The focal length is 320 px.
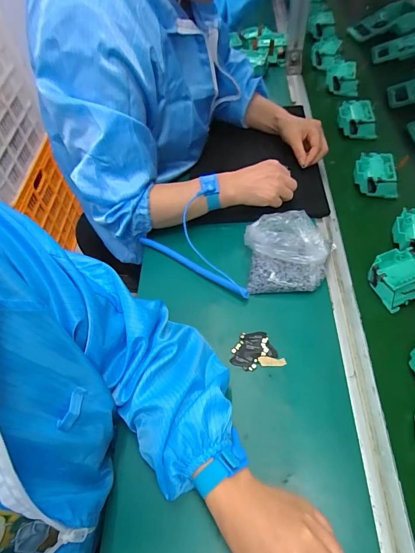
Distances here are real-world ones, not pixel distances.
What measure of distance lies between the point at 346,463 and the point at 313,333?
0.176 meters

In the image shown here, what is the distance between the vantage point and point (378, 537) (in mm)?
295

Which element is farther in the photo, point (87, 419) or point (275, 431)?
point (275, 431)

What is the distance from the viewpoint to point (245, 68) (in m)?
0.765

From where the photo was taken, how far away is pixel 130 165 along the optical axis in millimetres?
516

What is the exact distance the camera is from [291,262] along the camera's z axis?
1.658 feet

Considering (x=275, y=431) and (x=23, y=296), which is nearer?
(x=23, y=296)

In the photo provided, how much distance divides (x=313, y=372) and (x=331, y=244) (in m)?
0.230

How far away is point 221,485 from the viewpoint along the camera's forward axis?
292mm

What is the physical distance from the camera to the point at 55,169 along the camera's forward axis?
1532 mm

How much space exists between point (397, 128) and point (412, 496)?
749 mm

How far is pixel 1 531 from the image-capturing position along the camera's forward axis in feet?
0.696

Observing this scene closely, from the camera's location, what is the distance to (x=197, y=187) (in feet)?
1.795

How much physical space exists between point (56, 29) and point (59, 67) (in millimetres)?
37

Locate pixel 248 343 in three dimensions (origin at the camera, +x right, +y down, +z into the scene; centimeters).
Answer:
(5.9, 10.0, 44.7)

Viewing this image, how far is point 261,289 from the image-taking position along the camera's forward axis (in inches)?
19.74

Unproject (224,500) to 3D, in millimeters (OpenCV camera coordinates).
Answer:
(18, 221, 281)

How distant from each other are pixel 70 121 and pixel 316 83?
769mm

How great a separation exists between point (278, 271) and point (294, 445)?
0.824 feet

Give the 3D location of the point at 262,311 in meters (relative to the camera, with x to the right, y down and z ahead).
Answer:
(0.084, 0.060, 0.483)

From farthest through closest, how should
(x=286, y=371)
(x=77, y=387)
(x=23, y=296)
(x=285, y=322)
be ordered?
1. (x=285, y=322)
2. (x=286, y=371)
3. (x=77, y=387)
4. (x=23, y=296)

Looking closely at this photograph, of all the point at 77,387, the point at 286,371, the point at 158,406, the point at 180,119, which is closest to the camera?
the point at 77,387

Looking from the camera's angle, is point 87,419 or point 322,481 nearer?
point 87,419
